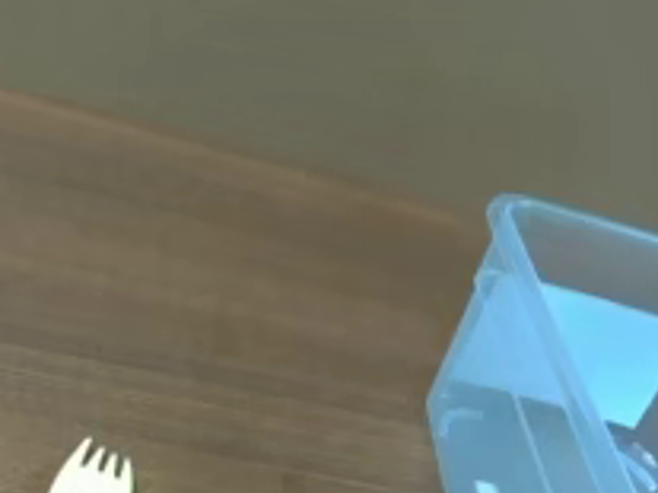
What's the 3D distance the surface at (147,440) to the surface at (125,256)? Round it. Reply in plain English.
A straight line from the surface at (147,440) to the surface at (125,256) would be 13 cm long.

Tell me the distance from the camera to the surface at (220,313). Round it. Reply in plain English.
The surface at (220,313) appears at a camera distance of 47 cm.

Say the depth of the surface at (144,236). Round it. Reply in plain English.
Judging by eye, the surface at (144,236) is 50 cm from the camera.

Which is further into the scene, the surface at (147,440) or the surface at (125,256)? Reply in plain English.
Looking at the surface at (147,440) and the surface at (125,256), the one further back is the surface at (125,256).

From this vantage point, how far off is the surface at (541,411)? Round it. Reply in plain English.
The camera sees the surface at (541,411) at a depth of 36 cm.

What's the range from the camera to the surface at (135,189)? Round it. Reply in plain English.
Relative to the camera, the surface at (135,189) sits at a depth of 54 cm.

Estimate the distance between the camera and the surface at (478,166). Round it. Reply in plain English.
The distance from the camera to the surface at (478,166) is 65 cm.

